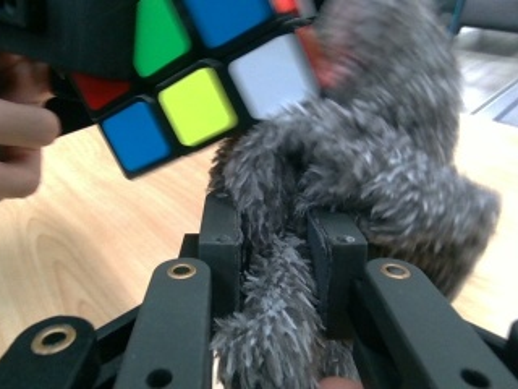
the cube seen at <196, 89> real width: 16 millimetres
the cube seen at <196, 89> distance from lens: 82 millimetres
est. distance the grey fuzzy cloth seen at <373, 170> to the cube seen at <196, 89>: 56 millimetres
